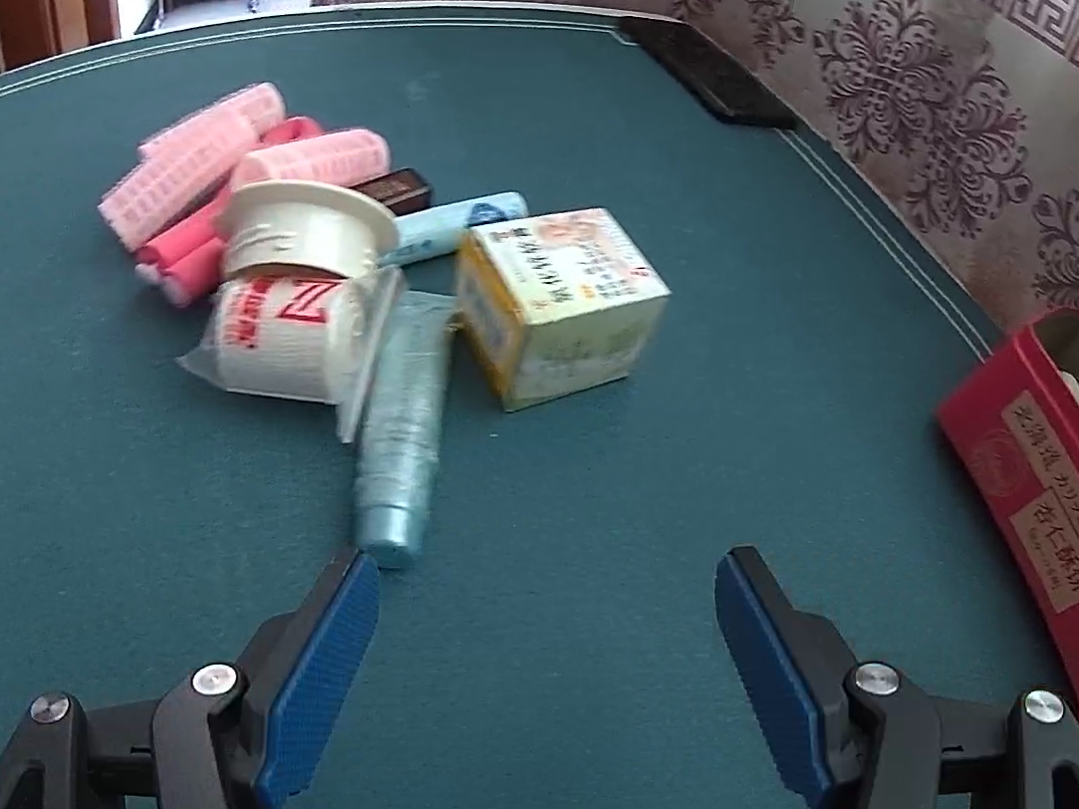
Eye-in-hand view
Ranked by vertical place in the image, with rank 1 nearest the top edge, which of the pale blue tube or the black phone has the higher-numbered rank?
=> The pale blue tube.
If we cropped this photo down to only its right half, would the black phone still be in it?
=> Yes.
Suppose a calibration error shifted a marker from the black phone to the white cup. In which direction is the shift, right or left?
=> Left.
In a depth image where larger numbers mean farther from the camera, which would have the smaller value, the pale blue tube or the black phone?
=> The pale blue tube.
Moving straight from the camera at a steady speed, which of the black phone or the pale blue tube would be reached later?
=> The black phone.
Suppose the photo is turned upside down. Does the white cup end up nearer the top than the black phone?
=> Yes.
